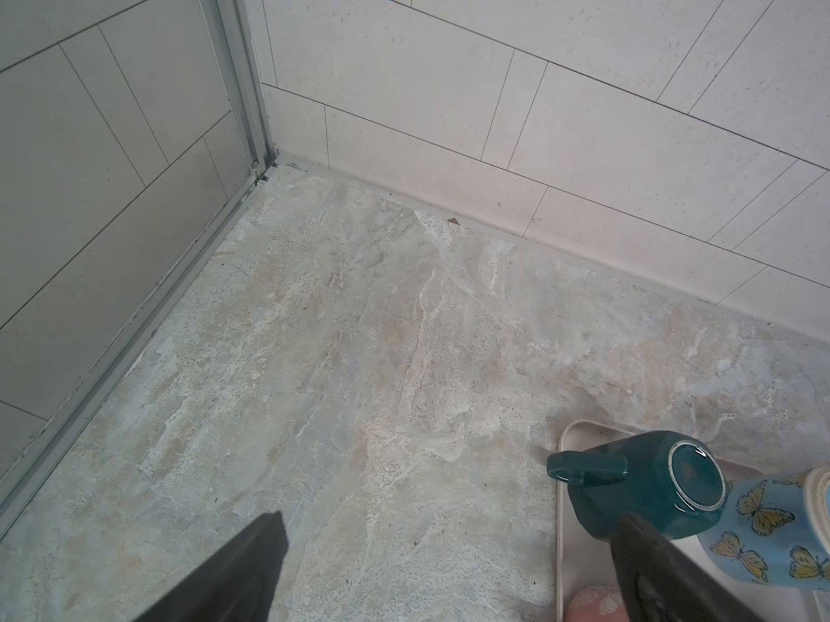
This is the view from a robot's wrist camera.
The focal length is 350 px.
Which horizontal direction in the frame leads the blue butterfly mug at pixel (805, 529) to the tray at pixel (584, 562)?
left

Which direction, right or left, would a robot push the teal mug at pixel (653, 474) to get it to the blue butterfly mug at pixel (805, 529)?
right

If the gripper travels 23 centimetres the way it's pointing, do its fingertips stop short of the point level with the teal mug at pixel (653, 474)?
no

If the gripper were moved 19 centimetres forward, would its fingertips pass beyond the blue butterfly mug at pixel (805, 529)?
yes

